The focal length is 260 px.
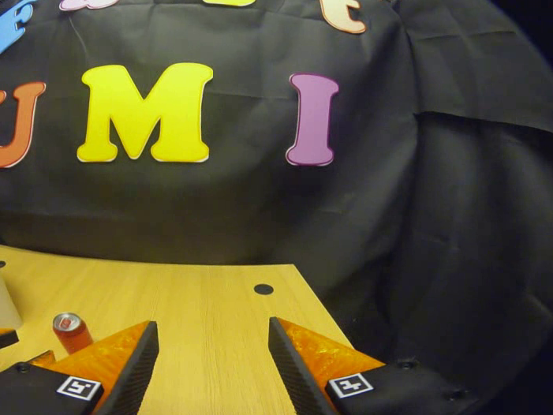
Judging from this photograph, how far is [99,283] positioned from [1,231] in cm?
46.7

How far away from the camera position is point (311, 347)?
0.11m

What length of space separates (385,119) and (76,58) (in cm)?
97.4

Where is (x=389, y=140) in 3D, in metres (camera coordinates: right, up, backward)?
(0.394, 0.250, -0.769)

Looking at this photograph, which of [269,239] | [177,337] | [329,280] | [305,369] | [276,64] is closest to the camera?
[305,369]

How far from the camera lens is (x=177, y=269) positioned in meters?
0.69

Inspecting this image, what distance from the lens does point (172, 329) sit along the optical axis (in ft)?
1.46

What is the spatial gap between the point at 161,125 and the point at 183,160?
121 millimetres

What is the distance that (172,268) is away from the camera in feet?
2.28

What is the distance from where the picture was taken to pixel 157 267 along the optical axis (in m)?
0.68

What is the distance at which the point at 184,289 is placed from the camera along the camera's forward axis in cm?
60.4

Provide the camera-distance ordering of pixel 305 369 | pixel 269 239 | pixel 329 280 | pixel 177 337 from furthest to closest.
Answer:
pixel 329 280 > pixel 269 239 > pixel 177 337 > pixel 305 369

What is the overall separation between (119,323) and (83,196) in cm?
40.8

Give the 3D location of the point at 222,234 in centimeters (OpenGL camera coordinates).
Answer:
(-15.5, -9.0, -71.9)

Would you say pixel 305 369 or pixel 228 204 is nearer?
pixel 305 369

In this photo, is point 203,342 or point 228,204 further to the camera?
point 228,204

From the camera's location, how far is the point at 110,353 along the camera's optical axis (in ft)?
0.27

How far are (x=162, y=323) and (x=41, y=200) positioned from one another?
53.7 cm

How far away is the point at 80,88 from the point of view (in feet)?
1.49

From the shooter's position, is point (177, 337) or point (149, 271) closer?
point (177, 337)

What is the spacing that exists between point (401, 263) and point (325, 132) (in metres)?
0.57

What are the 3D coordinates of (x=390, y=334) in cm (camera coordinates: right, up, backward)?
(47.1, -53.0, -78.2)

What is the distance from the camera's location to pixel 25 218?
0.48 meters
